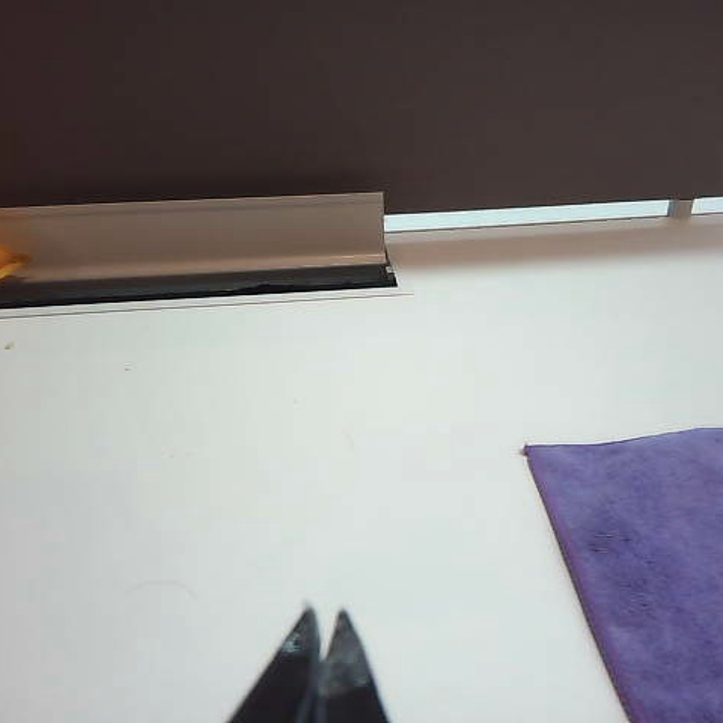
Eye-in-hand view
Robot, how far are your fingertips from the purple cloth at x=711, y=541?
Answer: The fingertips are 26.7 centimeters from the purple cloth at x=711, y=541.
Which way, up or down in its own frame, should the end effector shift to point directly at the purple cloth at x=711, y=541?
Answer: For pointing at the purple cloth at x=711, y=541, the required vertical shift in the gripper's frame is down.
